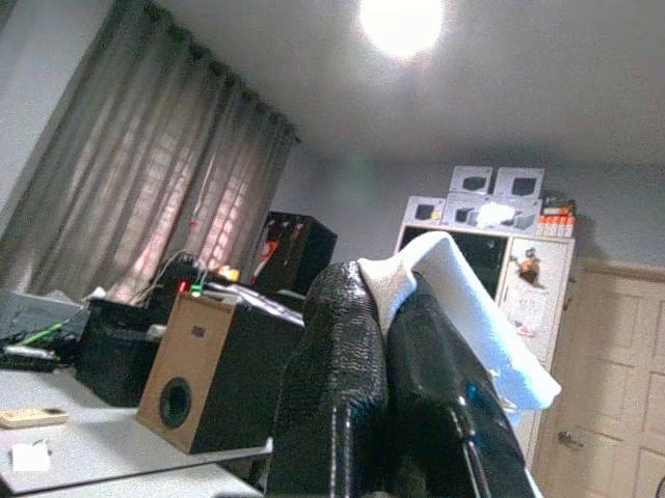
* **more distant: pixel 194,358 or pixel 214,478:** pixel 194,358
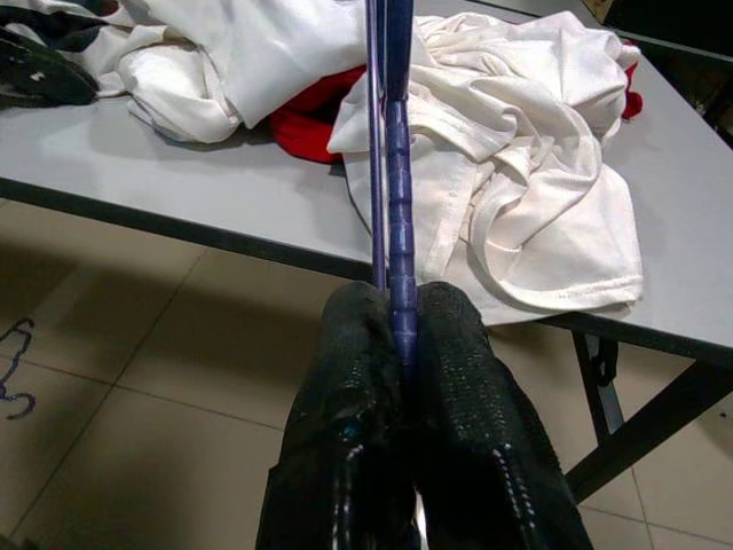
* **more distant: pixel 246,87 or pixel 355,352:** pixel 246,87
